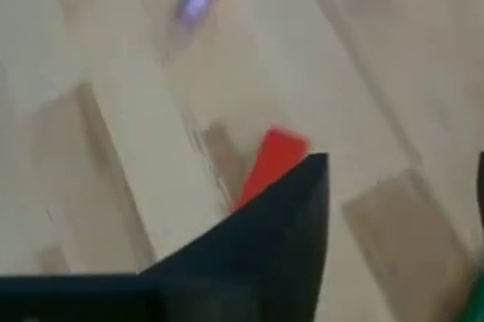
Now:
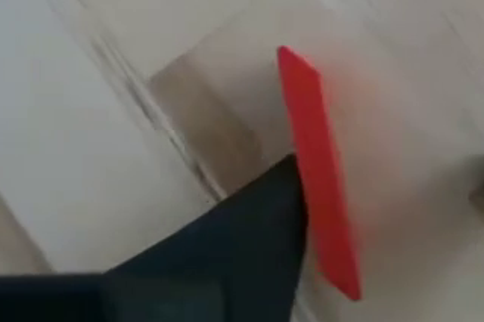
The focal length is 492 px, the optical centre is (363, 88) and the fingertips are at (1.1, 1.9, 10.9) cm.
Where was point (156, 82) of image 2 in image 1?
[206, 133]
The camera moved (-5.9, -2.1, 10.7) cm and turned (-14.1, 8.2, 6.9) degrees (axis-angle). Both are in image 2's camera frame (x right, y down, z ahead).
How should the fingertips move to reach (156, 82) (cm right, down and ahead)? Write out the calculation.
Match in image 1: (206, 133)
Lens distortion: small
With the camera's turn undone = (206, 133) rotated by (14.1, -8.2, -6.9) degrees = (123, 35)
Shift in y = 35 − 82 = -47 px
Pixels from centre = 35 − 88 = -53 px
Depth = (focal length × move down − pixels from centre × move ahead) ÷ shift = (492 × (-2.1) − (-53) × 10.7) ÷ (-47) = (-1033.2 − (-567.1)) ÷ (-47) = -466.1 ÷ (-47) = 9.9 cm
Right of the camera = (x − centre x) × depth ÷ focal length = (156 − 363) × 9.9 ÷ 492 = -4.2 cm
Down from the camera = (y − centre y) × depth ÷ focal length = (82 − 88) × 9.9 ÷ 492 = -0.1 cm
From the fingertips = (right, down, depth) − fingertips = (-4.2, -0.1, 9.9) − (1.1, 1.9, 10.9) = (-5.3, -2.0, -1.0) cm
Between the fingers? no
